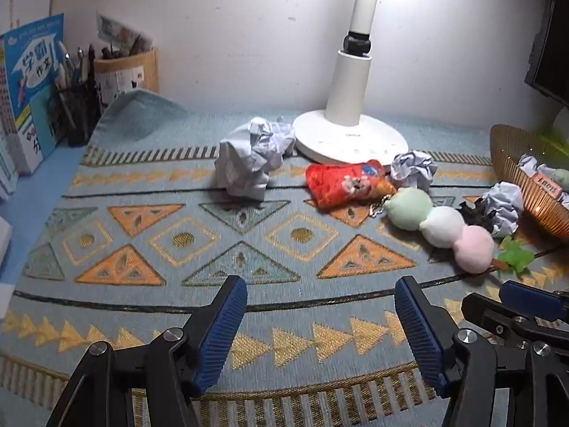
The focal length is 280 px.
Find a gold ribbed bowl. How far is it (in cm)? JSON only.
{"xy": [510, 144], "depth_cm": 37.5}
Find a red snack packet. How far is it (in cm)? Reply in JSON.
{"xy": [332, 185], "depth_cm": 25.3}
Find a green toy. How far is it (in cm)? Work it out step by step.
Location: (410, 205)
Edges: (395, 194), (422, 221)
Span in pixels = √((422 - 395)² + (221 - 194)²) = 38 px
Real span ≈ 3.5 cm
Depth = focal length × real span / span in pixels = 280 × 3.5 / 38 = 25.8 cm
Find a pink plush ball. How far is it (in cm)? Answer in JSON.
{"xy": [475, 248], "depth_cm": 20.8}
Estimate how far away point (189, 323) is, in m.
0.08
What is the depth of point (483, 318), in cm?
12.8
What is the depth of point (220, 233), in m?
0.22
